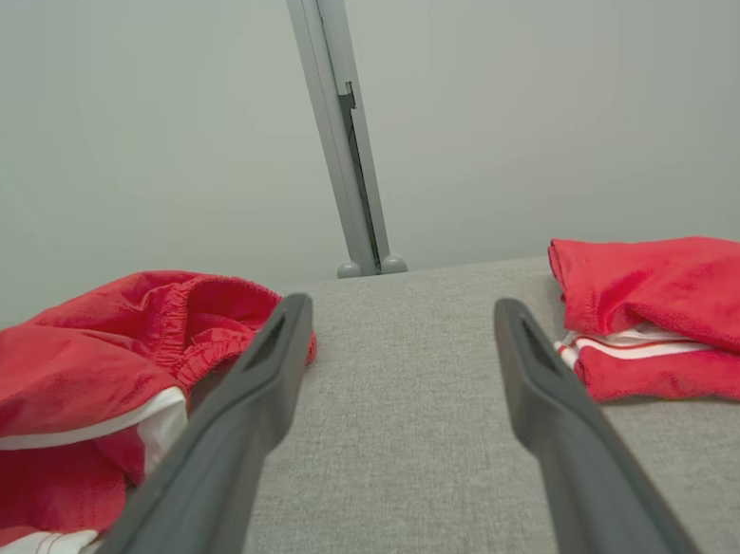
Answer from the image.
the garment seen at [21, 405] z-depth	18.4 cm
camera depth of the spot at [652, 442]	20.7 cm
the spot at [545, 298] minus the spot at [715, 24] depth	-18.7 cm
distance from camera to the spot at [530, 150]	62.8 cm
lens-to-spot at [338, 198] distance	70.0 cm
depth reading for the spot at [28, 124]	70.5 cm
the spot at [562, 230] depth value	67.3 cm
